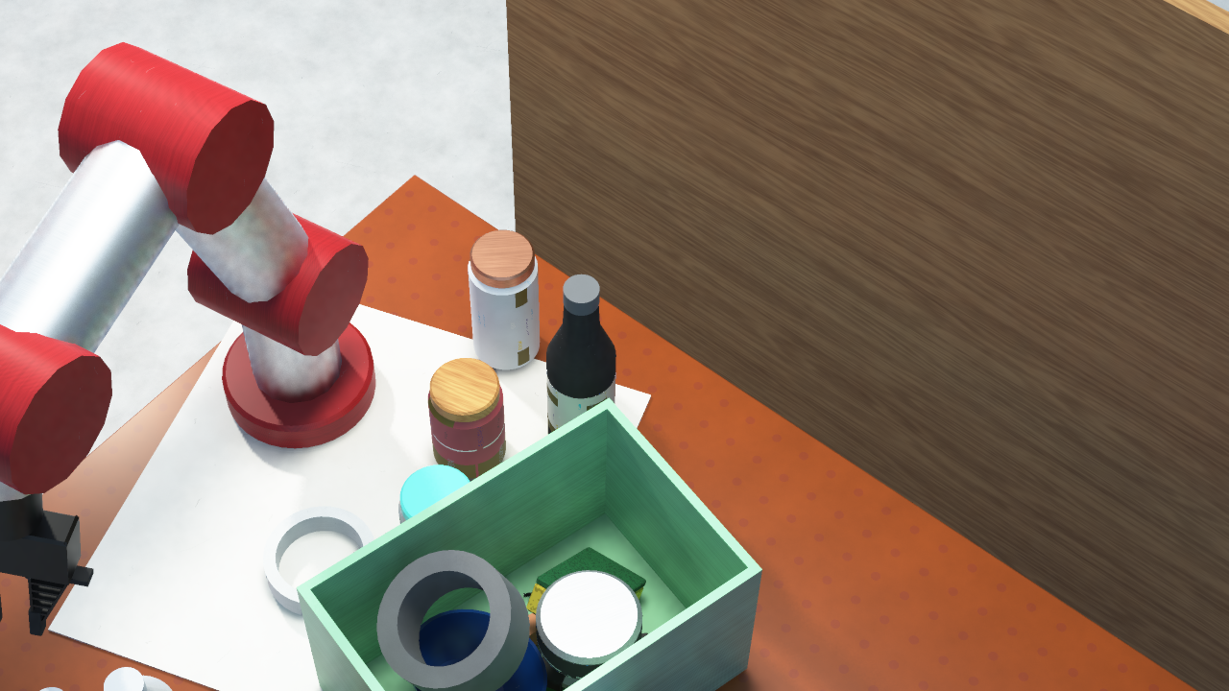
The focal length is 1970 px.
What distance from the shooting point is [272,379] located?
175.3 cm

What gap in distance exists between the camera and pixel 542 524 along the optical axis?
5.542 feet

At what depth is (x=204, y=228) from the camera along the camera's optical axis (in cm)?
142.4

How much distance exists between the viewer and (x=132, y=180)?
1380 mm

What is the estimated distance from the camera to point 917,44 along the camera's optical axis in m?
1.61

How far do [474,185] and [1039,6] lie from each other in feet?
4.98

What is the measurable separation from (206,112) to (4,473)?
28.6 centimetres

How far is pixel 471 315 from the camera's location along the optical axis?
1.81m

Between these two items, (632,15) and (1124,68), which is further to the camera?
(632,15)

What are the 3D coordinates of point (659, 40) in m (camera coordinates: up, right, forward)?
(0.286, 0.042, 1.845)

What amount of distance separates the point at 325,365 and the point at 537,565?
261mm

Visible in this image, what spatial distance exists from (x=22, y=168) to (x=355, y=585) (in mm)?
1593

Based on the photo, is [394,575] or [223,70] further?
[223,70]

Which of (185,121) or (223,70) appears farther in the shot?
(223,70)

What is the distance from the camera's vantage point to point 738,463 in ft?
5.88

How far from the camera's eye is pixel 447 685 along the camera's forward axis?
1.50 metres

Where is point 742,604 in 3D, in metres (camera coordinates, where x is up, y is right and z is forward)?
(-0.204, 0.101, 1.555)
